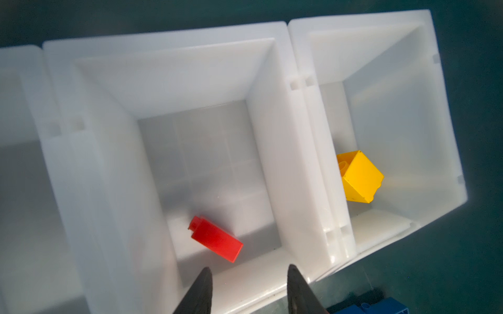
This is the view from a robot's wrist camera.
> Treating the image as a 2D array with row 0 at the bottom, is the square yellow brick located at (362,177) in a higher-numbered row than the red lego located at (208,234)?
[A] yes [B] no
[A] yes
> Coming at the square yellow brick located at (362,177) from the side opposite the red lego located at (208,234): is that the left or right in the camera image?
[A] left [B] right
[B] right
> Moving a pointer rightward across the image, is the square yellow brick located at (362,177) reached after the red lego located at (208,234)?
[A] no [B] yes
[B] yes
